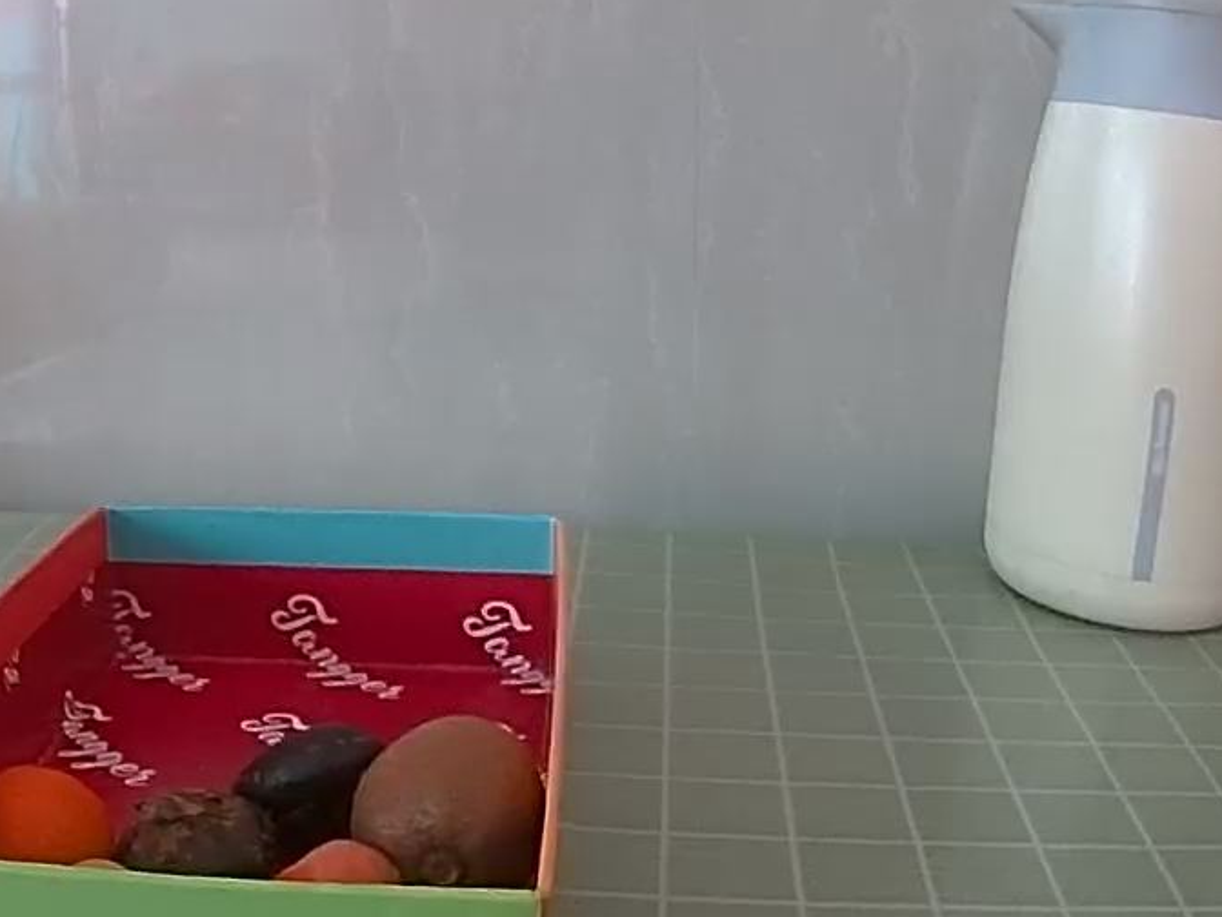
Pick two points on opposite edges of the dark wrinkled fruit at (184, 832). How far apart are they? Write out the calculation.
Physical size ≈ 3.6 cm
Endpoints: (129, 830), (270, 836)
Size in pixels = √((270 - 129)² + (836 - 830)²) = 141 px
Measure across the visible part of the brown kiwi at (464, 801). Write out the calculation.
Physical size ≈ 4.6 cm
Endpoints: (355, 799), (544, 803)
Size in pixels = √((544 - 355)² + (803 - 799)²) = 189 px
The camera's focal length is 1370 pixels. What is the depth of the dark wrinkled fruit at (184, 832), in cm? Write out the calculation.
Depth = focal length · physical size / size in pixels = 1370 · 3.6 / 141 = 35.0 cm
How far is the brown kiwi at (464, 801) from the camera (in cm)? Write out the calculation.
Depth = focal length · physical size / size in pixels = 1370 · 4.6 / 189 = 33.3 cm
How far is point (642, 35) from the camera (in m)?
0.58
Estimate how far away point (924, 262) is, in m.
0.60
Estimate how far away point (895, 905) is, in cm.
34.9
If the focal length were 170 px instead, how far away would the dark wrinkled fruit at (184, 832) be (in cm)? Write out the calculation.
Depth = focal length · physical size / size in pixels = 170 · 3.6 / 141 = 4.3 cm
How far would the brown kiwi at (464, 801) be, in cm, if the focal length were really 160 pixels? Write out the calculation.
Depth = focal length · physical size / size in pixels = 160 · 4.6 / 189 = 3.9 cm
